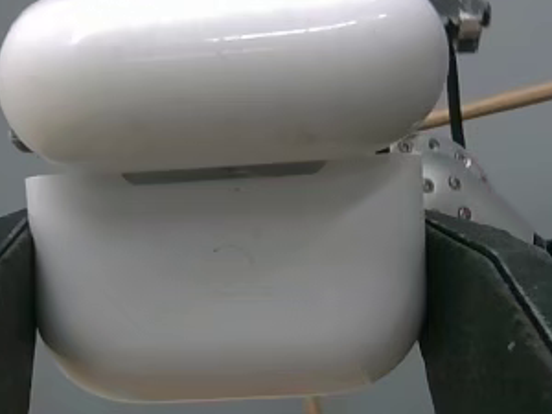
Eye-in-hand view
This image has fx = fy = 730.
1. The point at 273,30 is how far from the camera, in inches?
3.0 in
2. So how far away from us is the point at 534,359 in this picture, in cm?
7.2 cm
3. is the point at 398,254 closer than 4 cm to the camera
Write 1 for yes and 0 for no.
0
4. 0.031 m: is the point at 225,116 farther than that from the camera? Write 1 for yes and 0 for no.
1
